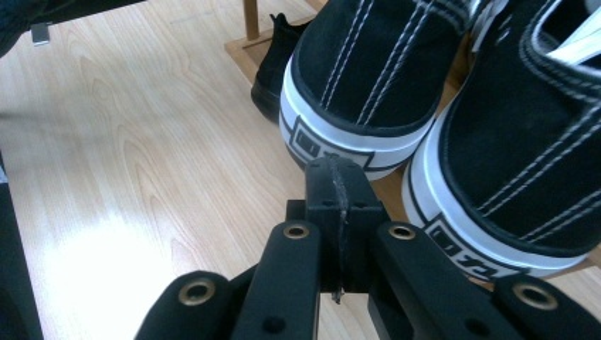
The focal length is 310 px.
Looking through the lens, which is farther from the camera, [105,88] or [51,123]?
[105,88]

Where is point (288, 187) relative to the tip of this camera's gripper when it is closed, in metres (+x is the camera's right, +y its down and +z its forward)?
(-0.022, 0.012, 0.250)

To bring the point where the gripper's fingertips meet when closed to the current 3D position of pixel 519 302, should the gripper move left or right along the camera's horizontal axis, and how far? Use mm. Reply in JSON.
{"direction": "right", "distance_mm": 30}

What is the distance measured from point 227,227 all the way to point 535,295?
11.92 inches

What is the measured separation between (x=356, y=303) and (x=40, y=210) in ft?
1.13

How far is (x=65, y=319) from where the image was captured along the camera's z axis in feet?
0.91

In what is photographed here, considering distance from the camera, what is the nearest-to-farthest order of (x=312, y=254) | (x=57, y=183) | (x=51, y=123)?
1. (x=312, y=254)
2. (x=57, y=183)
3. (x=51, y=123)

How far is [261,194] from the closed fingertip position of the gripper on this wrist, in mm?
250

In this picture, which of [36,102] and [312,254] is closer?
[312,254]

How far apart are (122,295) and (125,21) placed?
42.8cm

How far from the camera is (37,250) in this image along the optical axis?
305 mm

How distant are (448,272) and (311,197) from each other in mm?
39

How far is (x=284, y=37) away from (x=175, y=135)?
185 mm

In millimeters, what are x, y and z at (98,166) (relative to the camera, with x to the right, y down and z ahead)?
(-235, -5, 357)

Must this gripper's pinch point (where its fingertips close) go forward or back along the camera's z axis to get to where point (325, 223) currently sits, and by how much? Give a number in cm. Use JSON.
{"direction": "back", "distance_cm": 3.0}

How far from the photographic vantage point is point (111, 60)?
44.7 cm

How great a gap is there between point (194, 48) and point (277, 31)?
21.7cm

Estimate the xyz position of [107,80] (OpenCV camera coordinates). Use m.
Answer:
(-0.269, -0.127, 0.427)

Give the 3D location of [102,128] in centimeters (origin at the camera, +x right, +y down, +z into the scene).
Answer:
(-24.8, -5.3, 38.5)

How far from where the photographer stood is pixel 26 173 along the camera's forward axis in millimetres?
347

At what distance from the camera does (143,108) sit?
0.41 metres

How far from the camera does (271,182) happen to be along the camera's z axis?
1.198ft

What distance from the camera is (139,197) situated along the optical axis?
341 mm

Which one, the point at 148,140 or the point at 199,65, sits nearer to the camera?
the point at 148,140

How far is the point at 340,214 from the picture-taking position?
0.08 metres

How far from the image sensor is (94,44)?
18.15 inches

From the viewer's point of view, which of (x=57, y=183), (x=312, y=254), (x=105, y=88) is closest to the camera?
(x=312, y=254)
